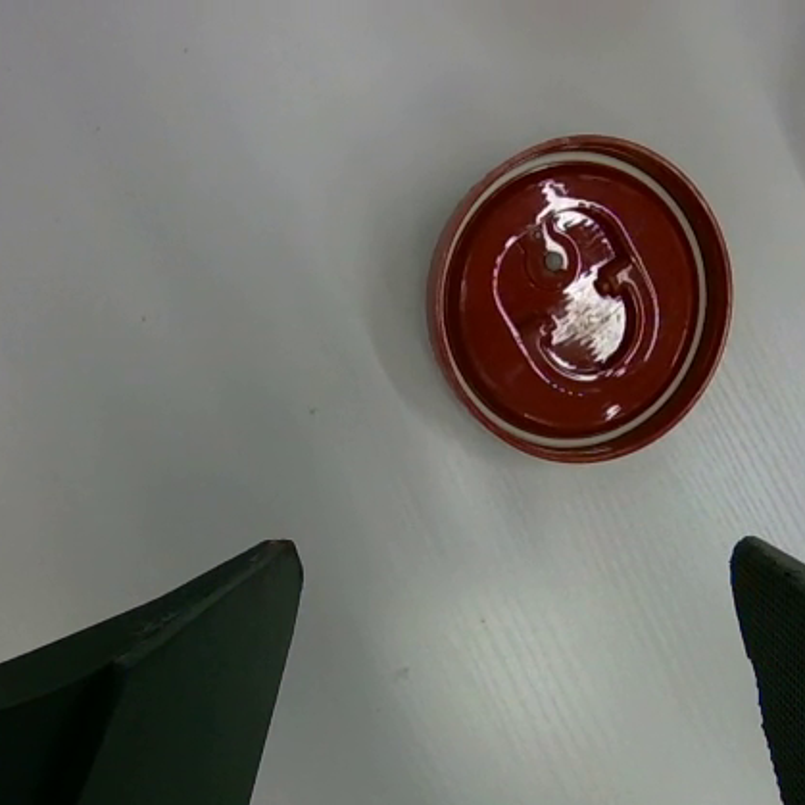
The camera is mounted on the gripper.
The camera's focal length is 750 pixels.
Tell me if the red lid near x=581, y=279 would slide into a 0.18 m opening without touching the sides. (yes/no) yes
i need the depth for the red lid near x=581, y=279 about 27.8 cm
